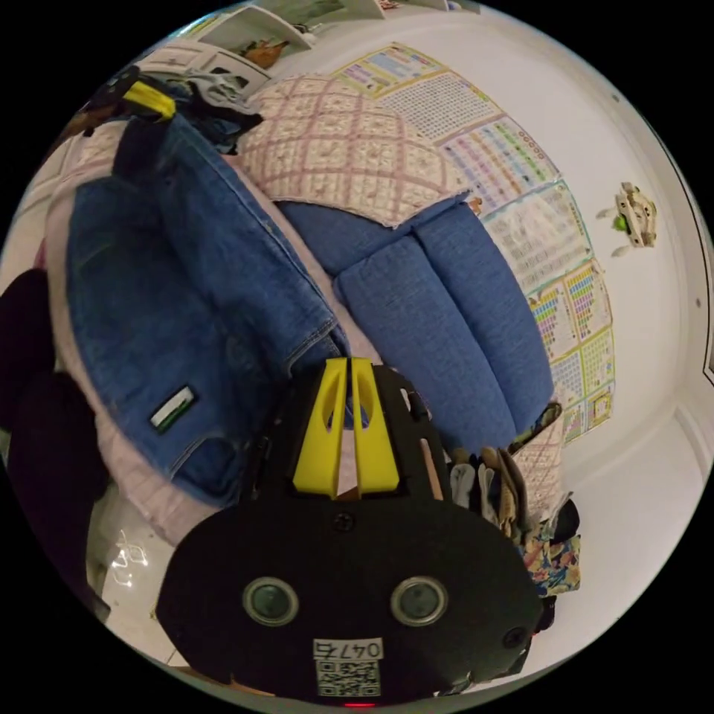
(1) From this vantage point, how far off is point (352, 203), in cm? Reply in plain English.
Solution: From where the picture was taken, point (352, 203) is about 82.9 centimeters away.
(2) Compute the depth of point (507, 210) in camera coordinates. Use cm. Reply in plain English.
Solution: Along the camera's viewing axis, point (507, 210) is 110.5 centimeters out.
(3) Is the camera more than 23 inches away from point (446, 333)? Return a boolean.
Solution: True
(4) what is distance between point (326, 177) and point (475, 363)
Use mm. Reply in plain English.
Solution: The distance from point (326, 177) to point (475, 363) is 1228 millimeters.
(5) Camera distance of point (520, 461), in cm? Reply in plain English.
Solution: Measured from the camera, point (520, 461) is 122.0 centimeters away.
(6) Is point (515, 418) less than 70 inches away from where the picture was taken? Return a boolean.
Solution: True
